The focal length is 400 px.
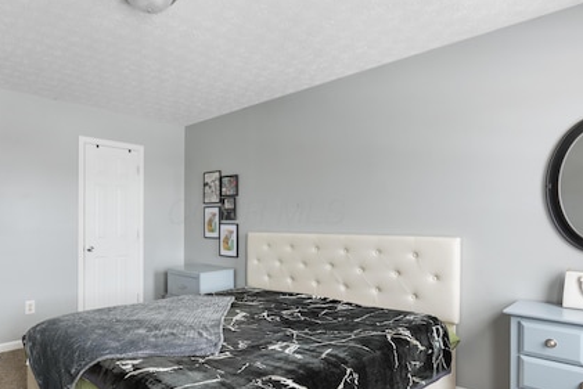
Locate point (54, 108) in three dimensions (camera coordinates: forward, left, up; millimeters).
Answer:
(3808, 2350, 848)

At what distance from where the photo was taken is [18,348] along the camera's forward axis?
3461 mm

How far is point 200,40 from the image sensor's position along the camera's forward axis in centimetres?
268

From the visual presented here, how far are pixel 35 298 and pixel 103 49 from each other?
8.12ft

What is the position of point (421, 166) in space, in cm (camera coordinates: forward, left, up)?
(304, -94, 20)

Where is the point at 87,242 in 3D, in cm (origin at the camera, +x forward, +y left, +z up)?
(400, 213, -51)

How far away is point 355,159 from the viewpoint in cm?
339

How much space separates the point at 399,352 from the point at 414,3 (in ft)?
6.28

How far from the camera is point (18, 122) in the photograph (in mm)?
3575

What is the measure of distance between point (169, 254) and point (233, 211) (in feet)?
3.59

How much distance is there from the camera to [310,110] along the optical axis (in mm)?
3701

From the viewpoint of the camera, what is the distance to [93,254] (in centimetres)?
404

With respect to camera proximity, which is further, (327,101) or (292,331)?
(327,101)

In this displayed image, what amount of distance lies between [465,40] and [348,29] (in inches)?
33.3

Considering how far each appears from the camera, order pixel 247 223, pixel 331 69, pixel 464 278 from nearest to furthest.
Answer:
pixel 464 278 < pixel 331 69 < pixel 247 223

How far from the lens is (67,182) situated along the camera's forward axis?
387 cm

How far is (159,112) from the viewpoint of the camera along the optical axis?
4.35 m

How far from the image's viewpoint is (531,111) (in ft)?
8.63

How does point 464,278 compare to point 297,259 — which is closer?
point 464,278

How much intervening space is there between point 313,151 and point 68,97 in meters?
2.42

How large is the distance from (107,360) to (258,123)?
2875 millimetres

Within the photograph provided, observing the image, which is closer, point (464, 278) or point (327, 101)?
point (464, 278)

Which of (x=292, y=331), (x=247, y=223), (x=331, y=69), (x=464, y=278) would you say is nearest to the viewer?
(x=292, y=331)
